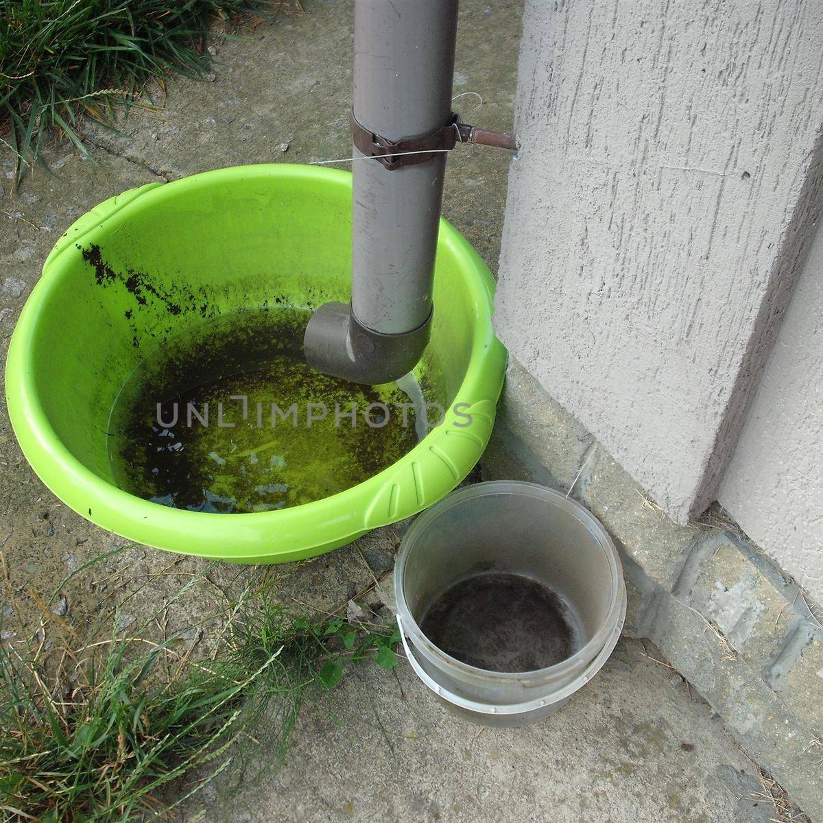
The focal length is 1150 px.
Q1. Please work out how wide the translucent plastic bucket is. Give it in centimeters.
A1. About 23.1 centimeters.

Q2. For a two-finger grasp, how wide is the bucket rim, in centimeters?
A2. About 21.0 centimeters.

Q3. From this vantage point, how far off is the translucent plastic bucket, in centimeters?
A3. About 117.1 centimeters.

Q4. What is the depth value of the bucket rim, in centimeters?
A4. About 110.2 centimeters.

